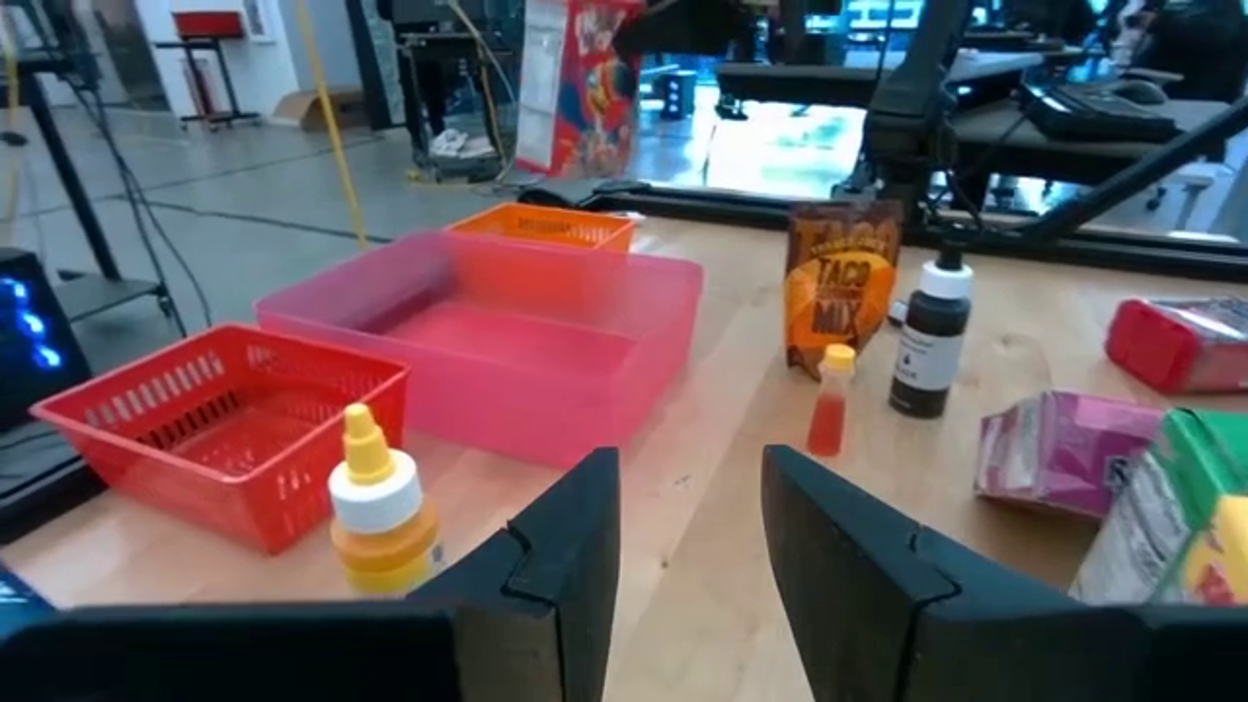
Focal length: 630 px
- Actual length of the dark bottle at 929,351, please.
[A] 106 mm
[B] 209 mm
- A
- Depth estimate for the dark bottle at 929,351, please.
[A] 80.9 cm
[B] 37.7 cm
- B
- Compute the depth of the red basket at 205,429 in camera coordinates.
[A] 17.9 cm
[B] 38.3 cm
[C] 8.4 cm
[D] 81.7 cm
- B
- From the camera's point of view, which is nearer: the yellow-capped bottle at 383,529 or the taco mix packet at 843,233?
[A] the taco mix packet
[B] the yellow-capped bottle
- B
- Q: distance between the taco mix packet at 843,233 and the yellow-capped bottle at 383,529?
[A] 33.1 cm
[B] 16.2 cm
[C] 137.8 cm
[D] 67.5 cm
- A
